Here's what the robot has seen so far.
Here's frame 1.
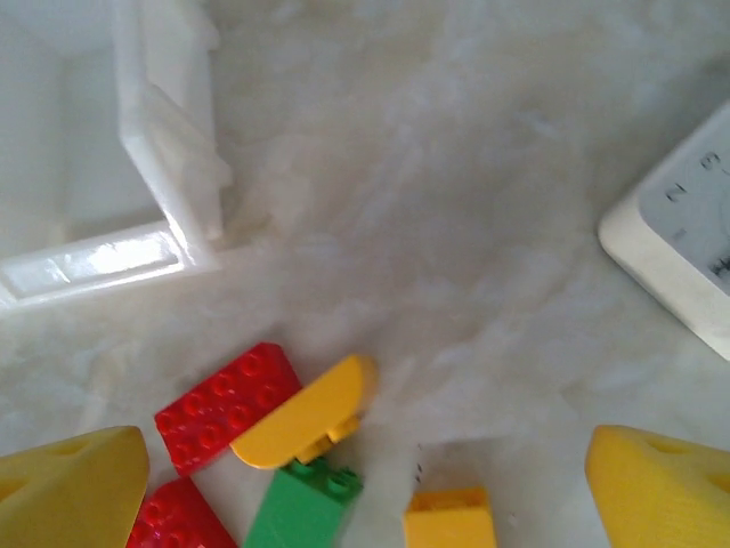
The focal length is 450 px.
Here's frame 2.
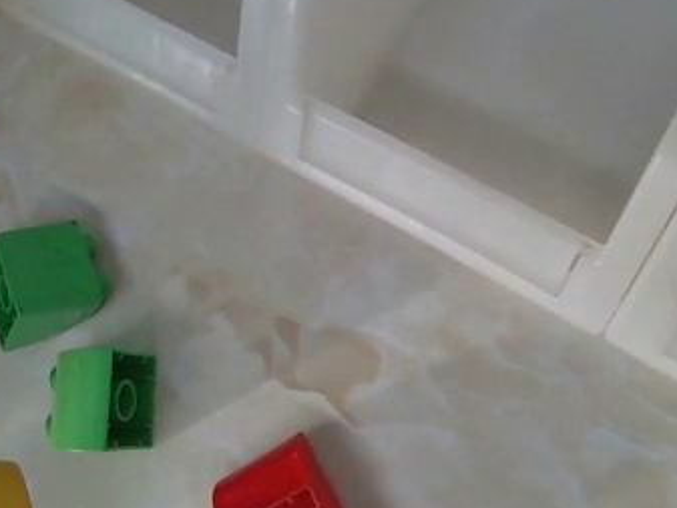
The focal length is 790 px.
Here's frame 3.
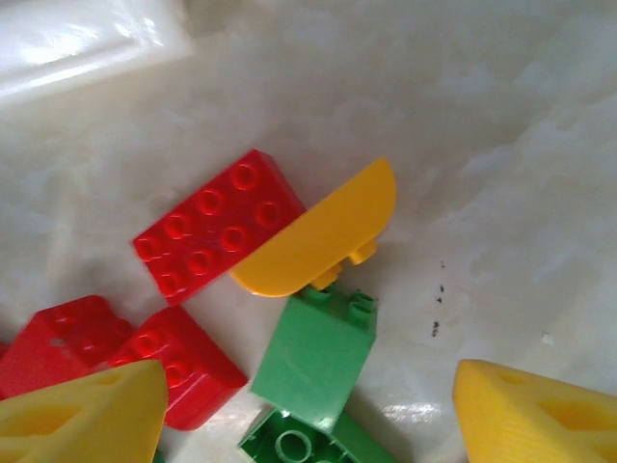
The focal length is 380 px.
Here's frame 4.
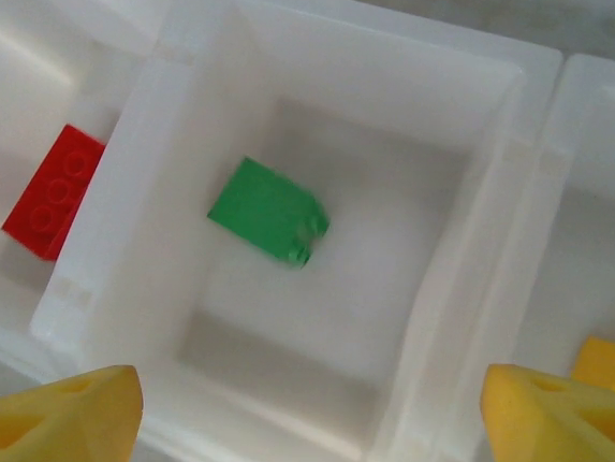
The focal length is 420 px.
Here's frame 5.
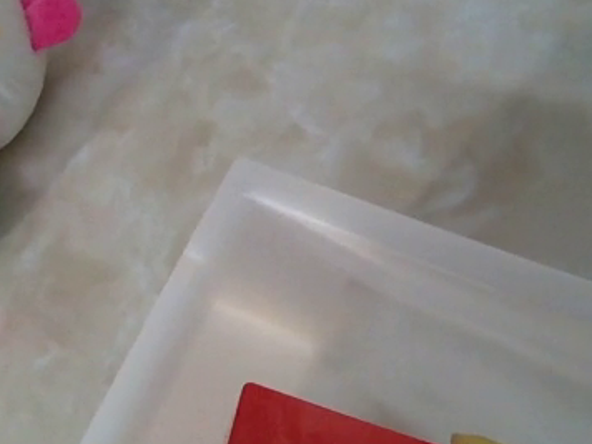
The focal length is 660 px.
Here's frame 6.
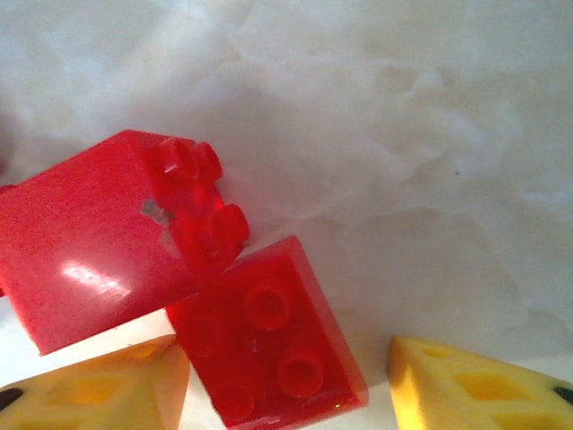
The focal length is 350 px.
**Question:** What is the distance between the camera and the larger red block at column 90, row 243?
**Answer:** The camera is 6.5 cm from the larger red block at column 90, row 243.

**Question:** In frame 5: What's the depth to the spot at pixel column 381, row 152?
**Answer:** It's 25.8 cm away.

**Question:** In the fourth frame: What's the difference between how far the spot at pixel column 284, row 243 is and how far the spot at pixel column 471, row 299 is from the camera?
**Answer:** Roughly 5.8 cm.

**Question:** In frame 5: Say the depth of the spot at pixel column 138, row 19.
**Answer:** Somewhere near 36.4 cm.

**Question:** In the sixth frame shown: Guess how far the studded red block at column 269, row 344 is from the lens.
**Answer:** Close to 7.6 cm.

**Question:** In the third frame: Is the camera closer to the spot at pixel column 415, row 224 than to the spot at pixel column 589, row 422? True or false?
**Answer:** False

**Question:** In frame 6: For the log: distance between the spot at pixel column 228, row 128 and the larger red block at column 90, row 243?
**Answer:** approx 4.3 cm

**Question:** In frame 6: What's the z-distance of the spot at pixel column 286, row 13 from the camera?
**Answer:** 8.4 cm.

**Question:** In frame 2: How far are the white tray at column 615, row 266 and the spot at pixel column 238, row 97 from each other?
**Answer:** ~12.5 cm

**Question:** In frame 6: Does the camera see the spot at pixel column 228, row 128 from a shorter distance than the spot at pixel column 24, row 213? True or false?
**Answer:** False

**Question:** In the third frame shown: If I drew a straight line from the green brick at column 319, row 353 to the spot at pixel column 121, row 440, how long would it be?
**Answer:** Around 6.7 cm, point to point.

